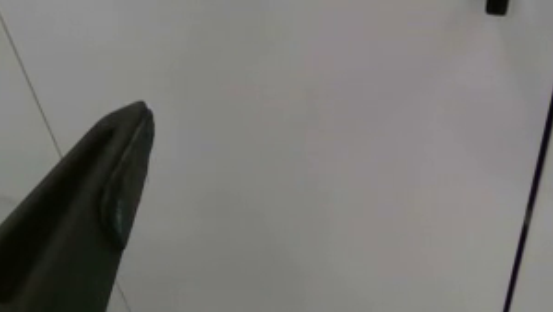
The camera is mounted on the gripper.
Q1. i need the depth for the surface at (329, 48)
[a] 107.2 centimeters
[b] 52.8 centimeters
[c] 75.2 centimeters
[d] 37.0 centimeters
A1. d

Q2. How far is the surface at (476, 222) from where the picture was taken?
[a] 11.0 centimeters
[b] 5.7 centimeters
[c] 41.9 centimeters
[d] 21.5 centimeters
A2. c

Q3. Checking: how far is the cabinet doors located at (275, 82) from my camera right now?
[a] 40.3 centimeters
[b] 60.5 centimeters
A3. a

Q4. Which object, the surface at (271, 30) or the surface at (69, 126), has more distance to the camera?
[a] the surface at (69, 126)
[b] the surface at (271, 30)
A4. a

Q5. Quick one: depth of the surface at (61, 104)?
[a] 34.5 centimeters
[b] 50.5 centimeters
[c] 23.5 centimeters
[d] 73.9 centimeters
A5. b

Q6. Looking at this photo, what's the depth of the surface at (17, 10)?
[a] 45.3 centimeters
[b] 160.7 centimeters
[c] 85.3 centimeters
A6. a

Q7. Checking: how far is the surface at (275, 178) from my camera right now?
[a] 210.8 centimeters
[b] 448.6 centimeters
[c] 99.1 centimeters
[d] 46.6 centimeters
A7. d

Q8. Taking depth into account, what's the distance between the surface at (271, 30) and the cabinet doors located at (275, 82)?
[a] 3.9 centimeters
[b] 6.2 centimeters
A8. a

